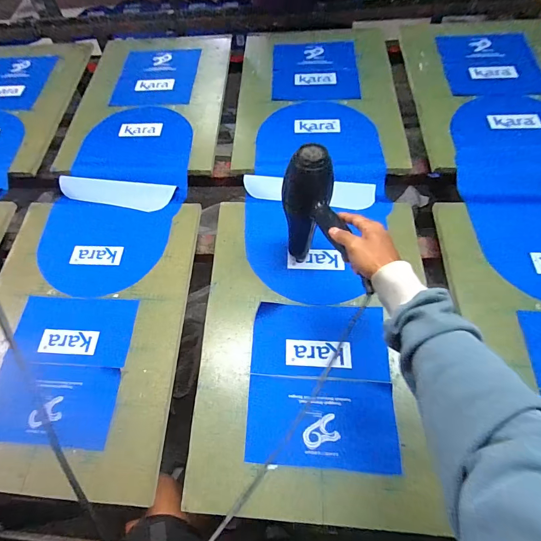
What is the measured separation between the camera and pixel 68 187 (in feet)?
2.84

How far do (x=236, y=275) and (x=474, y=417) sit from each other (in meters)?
0.50

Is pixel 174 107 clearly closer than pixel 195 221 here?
No

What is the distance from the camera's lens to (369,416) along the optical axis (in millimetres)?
599

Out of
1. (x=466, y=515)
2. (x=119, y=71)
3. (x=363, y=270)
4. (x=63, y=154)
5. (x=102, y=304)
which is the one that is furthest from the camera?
(x=119, y=71)

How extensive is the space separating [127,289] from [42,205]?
0.35m

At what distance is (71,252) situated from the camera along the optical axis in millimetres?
781

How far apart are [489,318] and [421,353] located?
15.01 inches

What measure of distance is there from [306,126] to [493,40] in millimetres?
627

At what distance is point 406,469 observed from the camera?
1.806ft

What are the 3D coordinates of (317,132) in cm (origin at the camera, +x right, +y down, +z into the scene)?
(12.1, -36.5, 96.9)

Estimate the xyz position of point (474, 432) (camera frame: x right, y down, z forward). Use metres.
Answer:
(0.187, 0.151, 0.330)

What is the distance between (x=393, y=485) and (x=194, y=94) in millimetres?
1104

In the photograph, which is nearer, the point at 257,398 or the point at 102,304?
the point at 257,398

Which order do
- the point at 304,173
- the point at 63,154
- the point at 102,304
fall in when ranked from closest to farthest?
the point at 304,173
the point at 102,304
the point at 63,154

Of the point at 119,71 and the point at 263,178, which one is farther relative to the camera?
the point at 119,71

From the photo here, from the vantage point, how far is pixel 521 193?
0.90 m

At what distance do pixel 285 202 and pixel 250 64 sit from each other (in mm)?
726

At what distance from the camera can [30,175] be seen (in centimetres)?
91.9

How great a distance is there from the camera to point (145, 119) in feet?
3.34

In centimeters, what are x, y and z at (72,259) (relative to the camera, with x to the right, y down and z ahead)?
(-46.3, -2.3, 76.9)

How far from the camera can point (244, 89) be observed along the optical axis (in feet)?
3.50

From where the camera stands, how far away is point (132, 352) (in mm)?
656
